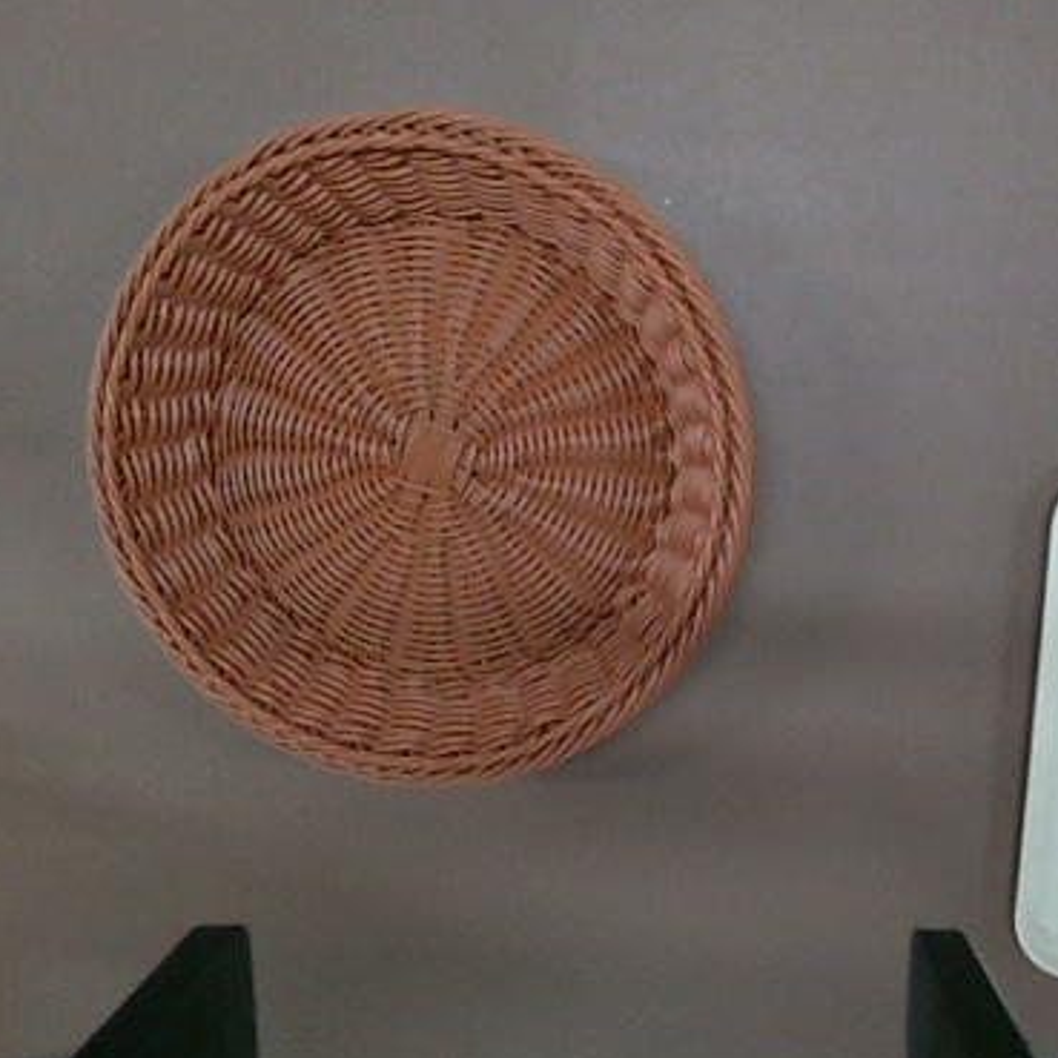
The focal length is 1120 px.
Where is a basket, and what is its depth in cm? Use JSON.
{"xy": [420, 440], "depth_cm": 52.1}
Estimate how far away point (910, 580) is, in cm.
54.2
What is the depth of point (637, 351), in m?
0.51
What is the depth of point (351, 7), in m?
0.50
